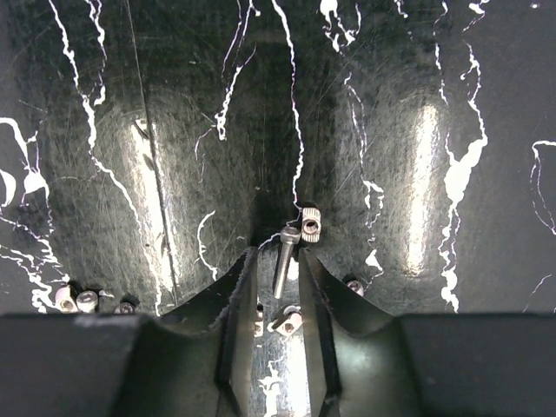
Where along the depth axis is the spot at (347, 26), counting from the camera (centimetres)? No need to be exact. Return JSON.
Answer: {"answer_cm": 12}
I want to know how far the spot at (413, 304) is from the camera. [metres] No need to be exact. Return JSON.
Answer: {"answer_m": 0.17}
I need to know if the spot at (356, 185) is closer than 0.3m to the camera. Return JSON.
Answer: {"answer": true}
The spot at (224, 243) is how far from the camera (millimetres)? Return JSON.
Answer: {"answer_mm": 149}
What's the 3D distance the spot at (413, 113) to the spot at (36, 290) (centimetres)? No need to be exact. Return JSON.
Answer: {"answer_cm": 18}
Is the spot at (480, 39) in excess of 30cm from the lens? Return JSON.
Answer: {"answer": false}
